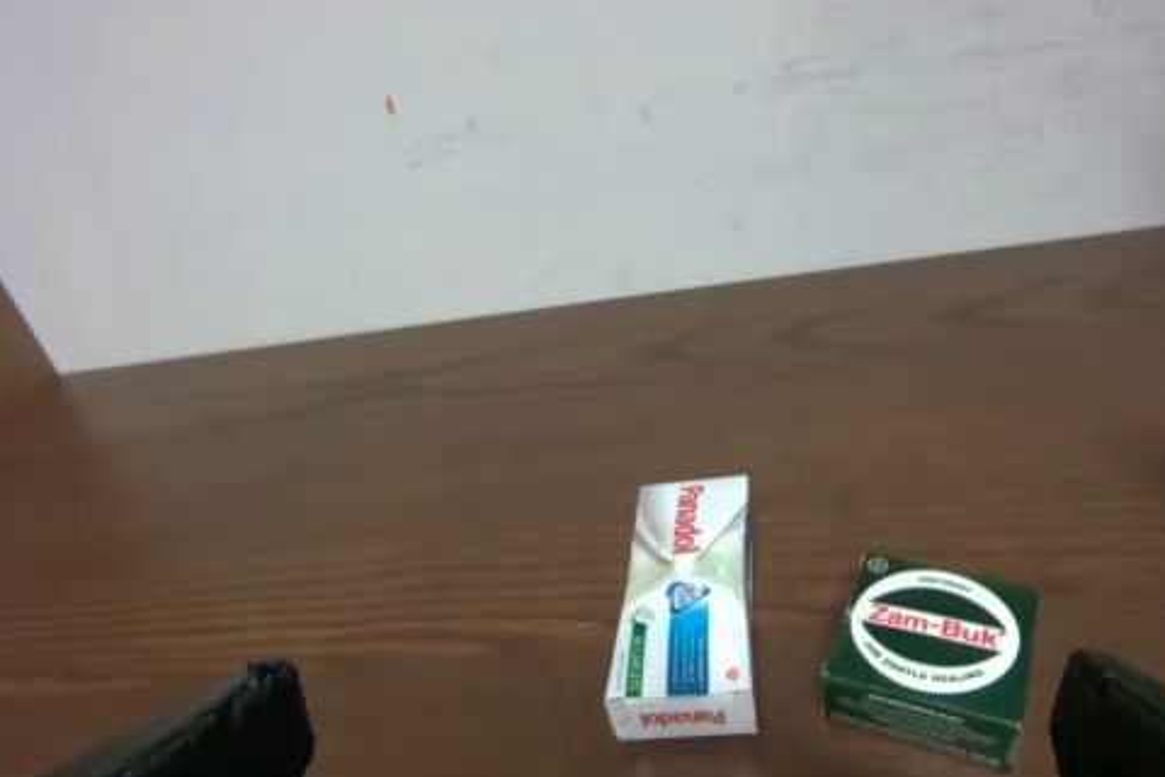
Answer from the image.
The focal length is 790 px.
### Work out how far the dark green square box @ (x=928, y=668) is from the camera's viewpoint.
roughly 26.0 cm

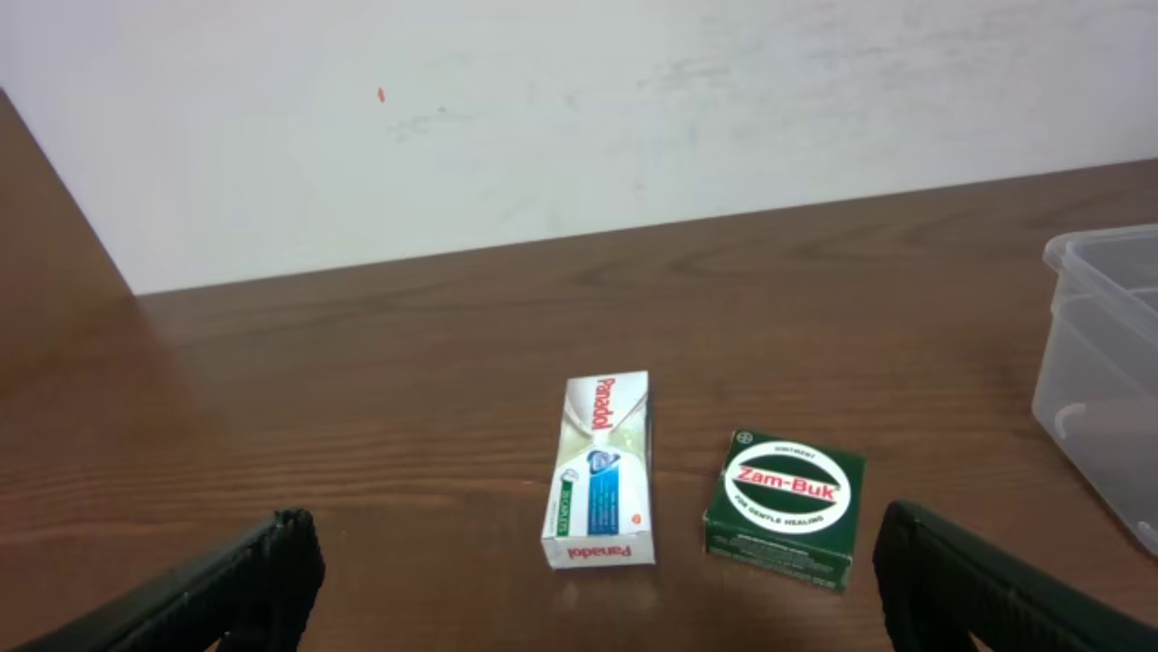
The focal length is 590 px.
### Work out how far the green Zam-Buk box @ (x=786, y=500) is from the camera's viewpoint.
roughly 26.5 cm

